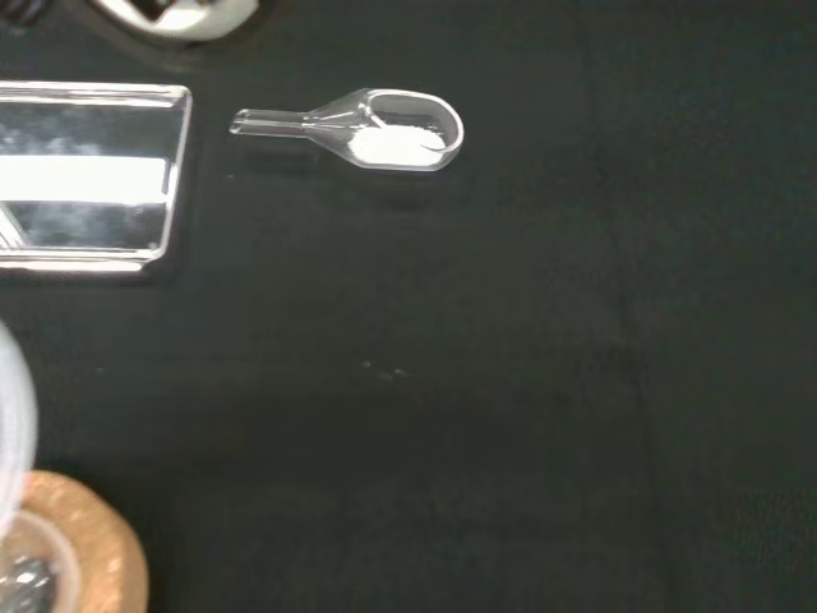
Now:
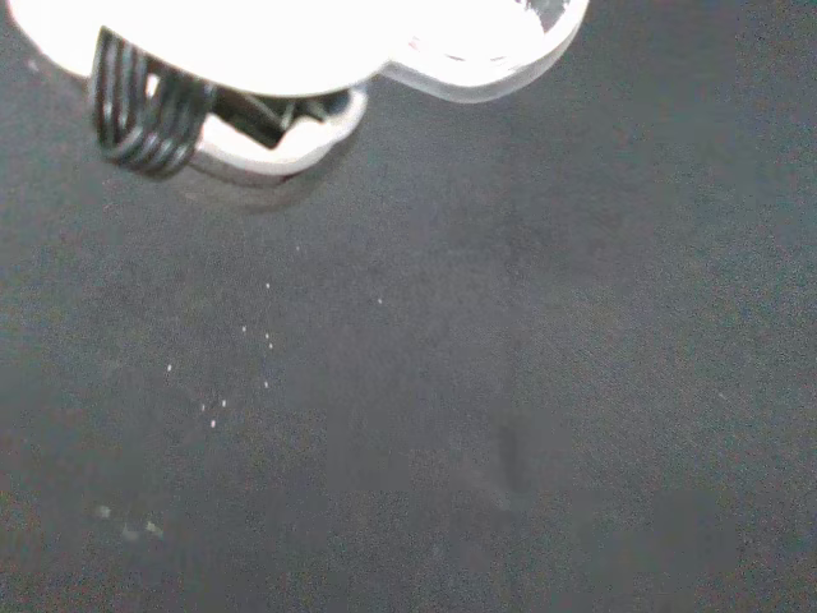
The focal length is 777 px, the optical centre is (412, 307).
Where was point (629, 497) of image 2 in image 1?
[711, 333]
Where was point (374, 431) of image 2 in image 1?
[529, 305]
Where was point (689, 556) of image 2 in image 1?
[757, 367]
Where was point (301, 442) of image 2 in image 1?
[481, 316]
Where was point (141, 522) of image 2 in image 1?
[388, 372]
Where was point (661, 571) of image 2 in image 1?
[739, 378]
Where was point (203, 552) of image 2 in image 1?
[432, 387]
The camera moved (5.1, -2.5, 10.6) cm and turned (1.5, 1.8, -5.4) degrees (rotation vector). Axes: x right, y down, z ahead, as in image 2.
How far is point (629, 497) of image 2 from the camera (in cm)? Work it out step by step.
Same point in image 1: (711, 333)
Lens distortion: small
Without the rotation = (711, 333) rotated by (-1.5, -1.8, 5.4) degrees = (679, 380)
Parallax in y = 380 - 497 = -117 px
Pixels from centre = 380 - 307 = 73 px
Depth = (focal length * move down - pixels from centre * move ahead) / parallax = (777 * (-2.5) - 73 * 10.6) / (-117) = (-1942.5 - 773.8) / (-117) = -2716.3 / (-117) = 23.2 cm
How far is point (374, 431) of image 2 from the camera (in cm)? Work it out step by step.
Same point in image 1: (529, 305)
Lens distortion: small
Without the rotation = (529, 305) rotated by (-1.5, -1.8, 5.4) degrees = (503, 335)
Parallax in x = 503 - 374 = 129 px
Pixels from centre = 503 - 412 = 91 px
Depth = (focal length * move right - pixels from centre * move ahead) / parallax = (777 * 5.1 - 91 * 10.6) / 129 = (3962.7 - 964.6) / 129 = 2998.1 / 129 = 23.2 cm
